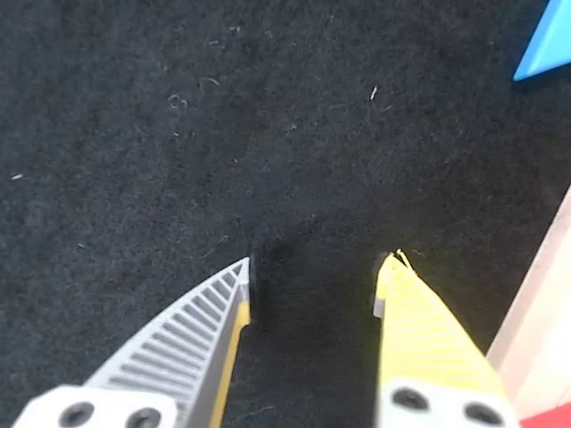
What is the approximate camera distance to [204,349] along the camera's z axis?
0.285 ft

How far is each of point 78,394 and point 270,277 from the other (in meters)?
0.069

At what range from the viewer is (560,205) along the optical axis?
0.429ft

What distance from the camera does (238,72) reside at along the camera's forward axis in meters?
0.127

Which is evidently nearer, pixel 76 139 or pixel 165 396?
pixel 165 396

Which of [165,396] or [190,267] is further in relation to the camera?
[190,267]

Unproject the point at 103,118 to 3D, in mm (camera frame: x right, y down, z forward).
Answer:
(-54, -28, 127)

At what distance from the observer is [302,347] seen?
13.3 cm

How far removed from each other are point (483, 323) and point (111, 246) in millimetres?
123

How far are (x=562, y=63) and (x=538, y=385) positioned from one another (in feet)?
0.338

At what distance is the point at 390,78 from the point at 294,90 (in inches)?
1.19

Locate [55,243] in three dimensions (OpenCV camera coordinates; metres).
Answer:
(-0.070, 0.011, 0.129)

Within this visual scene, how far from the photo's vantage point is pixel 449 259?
0.132 m

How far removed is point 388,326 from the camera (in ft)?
0.305

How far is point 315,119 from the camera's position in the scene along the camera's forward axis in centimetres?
12.8

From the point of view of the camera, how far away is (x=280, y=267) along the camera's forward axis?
131mm

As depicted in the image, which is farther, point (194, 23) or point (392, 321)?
point (194, 23)

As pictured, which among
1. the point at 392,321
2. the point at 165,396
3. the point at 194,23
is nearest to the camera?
the point at 165,396

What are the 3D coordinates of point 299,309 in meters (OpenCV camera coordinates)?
(0.008, 0.033, 0.132)

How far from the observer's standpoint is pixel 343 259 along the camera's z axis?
0.131 meters

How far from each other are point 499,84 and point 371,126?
42mm

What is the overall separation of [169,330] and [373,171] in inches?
3.05

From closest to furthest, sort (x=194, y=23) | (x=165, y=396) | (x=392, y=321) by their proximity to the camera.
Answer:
(x=165, y=396), (x=392, y=321), (x=194, y=23)
